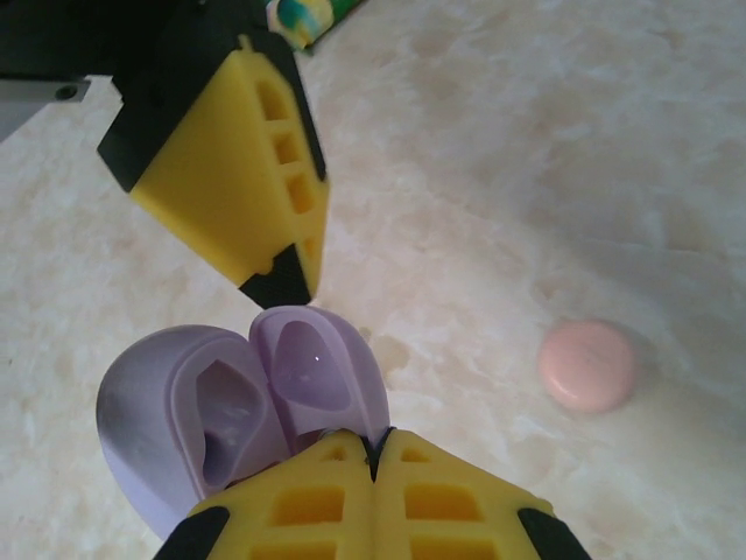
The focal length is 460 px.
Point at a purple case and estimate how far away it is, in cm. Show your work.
Location: (241, 407)
Endpoints: (106, 459), (364, 342)
Apparent size = √((364 − 106)² + (459 − 342)²) = 283 px
Actual size ≈ 5.1 cm
Depth = focal length × actual size ÷ apparent size = 460 × 5.1 ÷ 283 = 8.3 cm
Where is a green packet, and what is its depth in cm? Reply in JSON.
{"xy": [301, 22], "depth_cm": 42.3}
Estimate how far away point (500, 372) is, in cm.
26.6
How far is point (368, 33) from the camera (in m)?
0.425
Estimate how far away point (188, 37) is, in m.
0.105
